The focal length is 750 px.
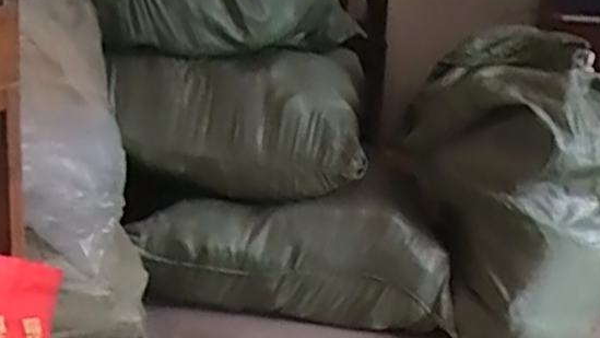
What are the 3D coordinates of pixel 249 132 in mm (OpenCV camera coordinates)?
(-110, -79, 1656)

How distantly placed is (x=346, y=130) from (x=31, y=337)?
796mm

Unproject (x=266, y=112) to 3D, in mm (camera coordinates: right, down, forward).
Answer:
(-73, -123, 1630)

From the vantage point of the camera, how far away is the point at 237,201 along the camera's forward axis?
1805mm

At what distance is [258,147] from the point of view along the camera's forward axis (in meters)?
1.656

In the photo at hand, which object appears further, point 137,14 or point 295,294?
point 295,294

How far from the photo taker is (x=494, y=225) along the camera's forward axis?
66.12 inches

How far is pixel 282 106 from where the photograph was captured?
1.671 metres

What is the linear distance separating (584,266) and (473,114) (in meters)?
0.422

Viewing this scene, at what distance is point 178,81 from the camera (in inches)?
65.60

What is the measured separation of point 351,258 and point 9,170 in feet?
2.756

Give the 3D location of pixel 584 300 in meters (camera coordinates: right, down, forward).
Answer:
(0.653, 0.301, 1.710)

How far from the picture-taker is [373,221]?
1755 mm

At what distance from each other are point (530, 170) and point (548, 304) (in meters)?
0.318

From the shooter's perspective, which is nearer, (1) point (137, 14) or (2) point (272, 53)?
(1) point (137, 14)

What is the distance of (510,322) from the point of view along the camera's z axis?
5.479 feet

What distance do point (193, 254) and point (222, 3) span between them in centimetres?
57.9

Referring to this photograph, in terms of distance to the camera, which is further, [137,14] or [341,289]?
[341,289]

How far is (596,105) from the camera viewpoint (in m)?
1.612

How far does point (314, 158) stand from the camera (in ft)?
5.617

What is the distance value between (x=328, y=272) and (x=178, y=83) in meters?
0.557
